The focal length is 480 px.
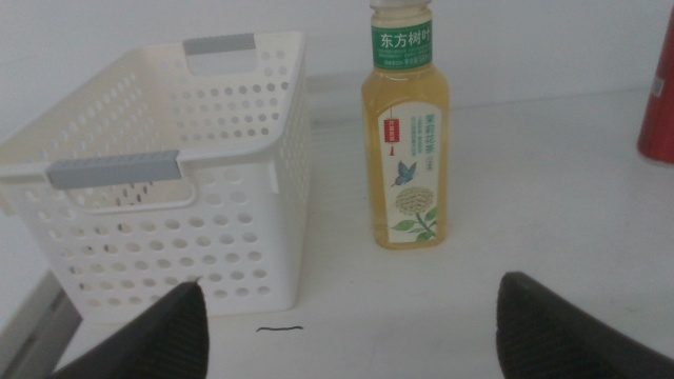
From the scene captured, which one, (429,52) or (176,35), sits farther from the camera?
(176,35)

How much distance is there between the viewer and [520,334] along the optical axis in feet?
0.345

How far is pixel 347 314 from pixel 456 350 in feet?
0.254

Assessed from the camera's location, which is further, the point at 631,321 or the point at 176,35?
the point at 176,35

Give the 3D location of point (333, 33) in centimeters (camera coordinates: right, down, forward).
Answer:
(-1.1, -19.0, 56.8)

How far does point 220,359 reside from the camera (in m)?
0.309

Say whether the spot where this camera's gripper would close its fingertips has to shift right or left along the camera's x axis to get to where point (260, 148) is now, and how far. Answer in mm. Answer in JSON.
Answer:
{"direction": "left", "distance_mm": 46}

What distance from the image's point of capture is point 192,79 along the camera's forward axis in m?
0.494

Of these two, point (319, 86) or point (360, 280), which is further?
point (319, 86)

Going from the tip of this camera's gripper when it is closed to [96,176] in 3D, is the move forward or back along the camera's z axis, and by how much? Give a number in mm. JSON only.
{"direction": "forward", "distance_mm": 137}

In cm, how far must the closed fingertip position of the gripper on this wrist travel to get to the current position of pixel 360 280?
24.6

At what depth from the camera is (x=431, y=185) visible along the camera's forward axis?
352mm

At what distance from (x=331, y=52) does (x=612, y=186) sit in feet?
1.116

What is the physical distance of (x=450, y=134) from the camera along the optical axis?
55.7cm

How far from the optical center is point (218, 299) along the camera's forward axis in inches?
13.35

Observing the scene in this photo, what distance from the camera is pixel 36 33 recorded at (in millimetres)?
549

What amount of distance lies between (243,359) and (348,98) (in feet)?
1.278

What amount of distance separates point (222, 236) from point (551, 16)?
0.476 metres

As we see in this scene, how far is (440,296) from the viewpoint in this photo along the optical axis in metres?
0.338

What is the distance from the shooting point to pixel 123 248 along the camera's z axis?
29.9 centimetres

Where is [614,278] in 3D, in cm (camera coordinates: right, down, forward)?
(18.9, 6.0, 33.3)

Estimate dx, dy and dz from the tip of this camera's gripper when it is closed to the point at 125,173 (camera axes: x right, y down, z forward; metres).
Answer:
(-0.118, -0.039, 0.134)

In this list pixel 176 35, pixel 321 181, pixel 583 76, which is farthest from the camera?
pixel 583 76

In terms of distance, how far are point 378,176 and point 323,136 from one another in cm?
25.2

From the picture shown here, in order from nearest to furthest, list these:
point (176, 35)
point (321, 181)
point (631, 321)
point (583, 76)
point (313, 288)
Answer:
point (631, 321) < point (313, 288) < point (321, 181) < point (176, 35) < point (583, 76)

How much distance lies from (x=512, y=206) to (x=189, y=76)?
1.125 ft

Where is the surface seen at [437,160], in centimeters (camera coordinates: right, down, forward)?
(6.8, -2.3, 34.2)
